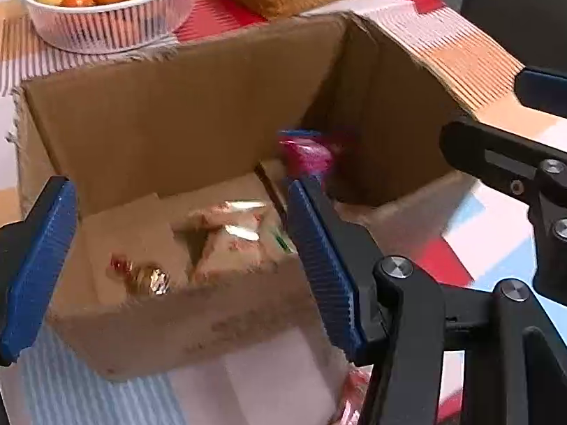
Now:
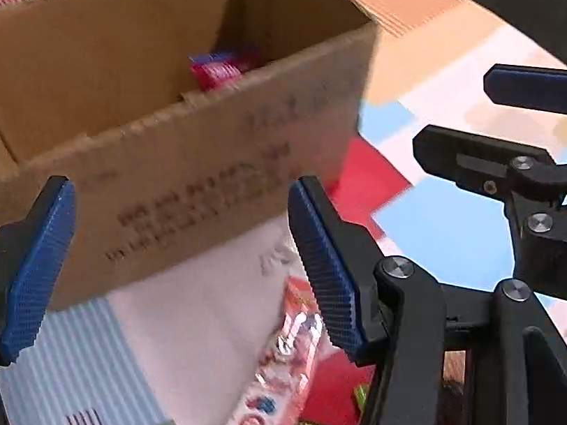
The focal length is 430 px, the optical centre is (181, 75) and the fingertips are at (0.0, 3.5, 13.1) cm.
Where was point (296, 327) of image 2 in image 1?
[354, 421]
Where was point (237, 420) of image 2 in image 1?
out of view
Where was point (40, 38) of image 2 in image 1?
[129, 100]
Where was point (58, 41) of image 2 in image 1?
[147, 104]
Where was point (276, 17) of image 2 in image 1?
[375, 98]
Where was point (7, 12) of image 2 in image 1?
[93, 68]
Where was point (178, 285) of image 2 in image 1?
[241, 369]
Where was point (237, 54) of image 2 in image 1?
[328, 133]
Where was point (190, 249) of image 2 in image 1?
[261, 337]
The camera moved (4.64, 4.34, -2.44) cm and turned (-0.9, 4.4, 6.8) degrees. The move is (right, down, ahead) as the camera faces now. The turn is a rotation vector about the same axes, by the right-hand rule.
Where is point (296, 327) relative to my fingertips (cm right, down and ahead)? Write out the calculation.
Same point in image 1: (354, 421)
Lens distortion: too large to triangulate
Depth ≈ 22.2 cm
Right of the camera ≈ 7.0 cm
Down from the camera ≈ 15.3 cm
From the fingertips = (right, down, depth) − fingertips = (7.0, 15.3, 22.2) − (0.0, 3.5, 13.1) = (7.0, 11.8, 9.1) cm
Is that point where the fingertips would close? no
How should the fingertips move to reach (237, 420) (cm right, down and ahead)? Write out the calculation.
Same point in image 1: out of view, so can't triangulate
Depth ≈ 17.8 cm
Right of the camera ≈ 3.0 cm
Down from the camera ≈ 19.0 cm
From the fingertips = (right, down, depth) − fingertips = (3.0, 19.0, 17.8) − (0.0, 3.5, 13.1) = (3.0, 15.5, 4.7) cm
Is that point where the fingertips would close? no
